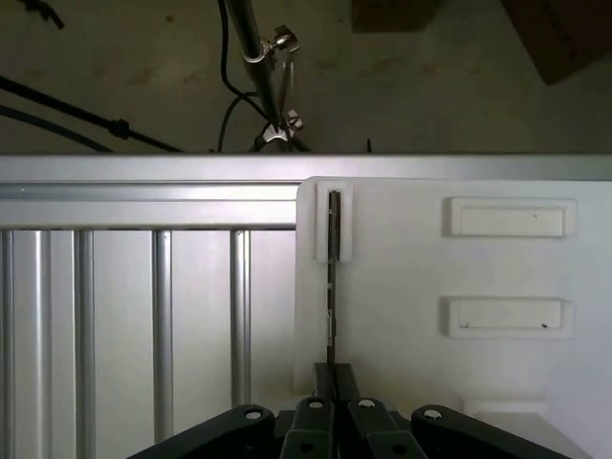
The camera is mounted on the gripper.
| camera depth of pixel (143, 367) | 19.1 centimeters. |
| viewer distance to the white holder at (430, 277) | 18.0 centimeters. |
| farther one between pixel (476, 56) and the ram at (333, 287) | Pixel (476, 56). |
